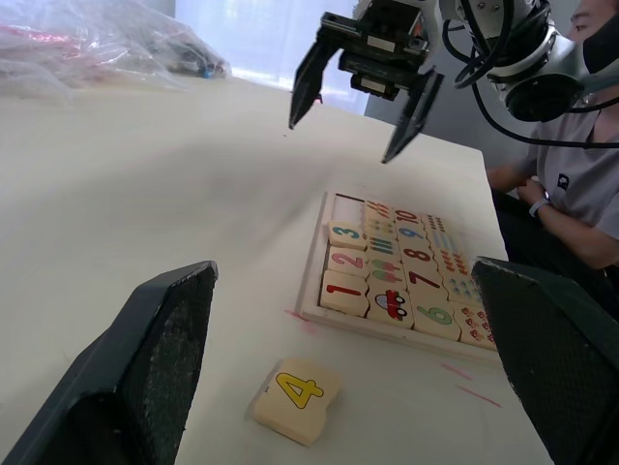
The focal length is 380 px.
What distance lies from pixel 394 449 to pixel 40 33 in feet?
1.788

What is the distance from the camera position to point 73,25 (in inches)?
19.37

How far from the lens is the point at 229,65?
81.0 cm

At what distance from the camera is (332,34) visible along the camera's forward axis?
0.833 feet

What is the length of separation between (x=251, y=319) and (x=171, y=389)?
0.125 meters

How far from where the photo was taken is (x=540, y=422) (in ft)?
0.243

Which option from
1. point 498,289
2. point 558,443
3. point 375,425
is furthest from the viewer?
point 375,425

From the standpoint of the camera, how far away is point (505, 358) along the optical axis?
0.087 metres

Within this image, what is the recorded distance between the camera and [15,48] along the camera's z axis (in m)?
0.405

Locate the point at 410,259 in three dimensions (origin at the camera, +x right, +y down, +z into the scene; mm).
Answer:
(74, 20, 284)

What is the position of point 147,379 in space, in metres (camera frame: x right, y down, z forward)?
(-0.026, 0.024, 0.061)

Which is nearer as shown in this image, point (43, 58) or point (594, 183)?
point (43, 58)

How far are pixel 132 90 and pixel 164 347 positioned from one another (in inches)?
22.69

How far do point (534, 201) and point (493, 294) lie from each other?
1.032 meters

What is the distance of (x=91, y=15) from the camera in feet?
1.804

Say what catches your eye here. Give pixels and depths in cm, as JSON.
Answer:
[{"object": "puzzle board", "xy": [320, 308], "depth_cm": 21.1}]

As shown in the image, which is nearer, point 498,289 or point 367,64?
point 498,289

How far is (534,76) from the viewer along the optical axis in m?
0.343
